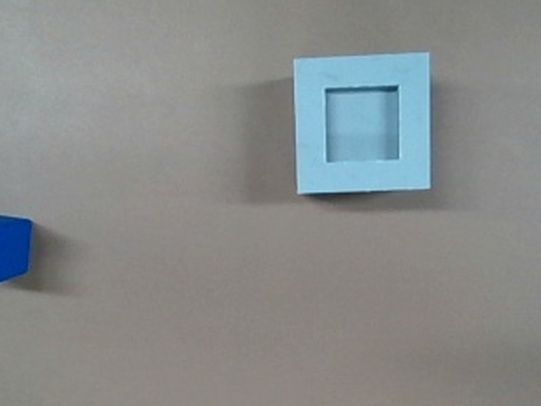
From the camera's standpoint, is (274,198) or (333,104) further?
(274,198)

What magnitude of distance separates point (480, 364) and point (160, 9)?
0.382 meters

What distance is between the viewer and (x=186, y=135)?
1.784ft

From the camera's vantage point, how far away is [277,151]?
543 millimetres

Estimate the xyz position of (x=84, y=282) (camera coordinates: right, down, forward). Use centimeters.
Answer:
(-15.3, 6.6, 54.8)

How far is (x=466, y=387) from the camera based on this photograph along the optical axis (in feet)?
1.782

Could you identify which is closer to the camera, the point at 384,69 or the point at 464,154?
the point at 384,69

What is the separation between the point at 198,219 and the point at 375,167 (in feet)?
0.516

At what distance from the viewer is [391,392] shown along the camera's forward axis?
0.544 meters

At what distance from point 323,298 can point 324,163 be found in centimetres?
13.2

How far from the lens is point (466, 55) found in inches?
21.23

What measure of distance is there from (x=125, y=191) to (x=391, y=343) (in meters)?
0.248

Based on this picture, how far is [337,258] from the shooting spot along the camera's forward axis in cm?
54.3

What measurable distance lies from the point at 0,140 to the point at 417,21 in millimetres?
342

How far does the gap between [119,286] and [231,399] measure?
5.20 inches

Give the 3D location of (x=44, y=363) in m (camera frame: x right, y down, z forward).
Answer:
(-0.190, 0.134, 0.549)

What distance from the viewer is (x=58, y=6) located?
0.543m

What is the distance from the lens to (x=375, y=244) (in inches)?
21.37

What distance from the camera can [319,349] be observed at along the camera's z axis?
545 mm

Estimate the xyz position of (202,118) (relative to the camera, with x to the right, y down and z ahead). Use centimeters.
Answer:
(-5.4, -6.6, 54.3)
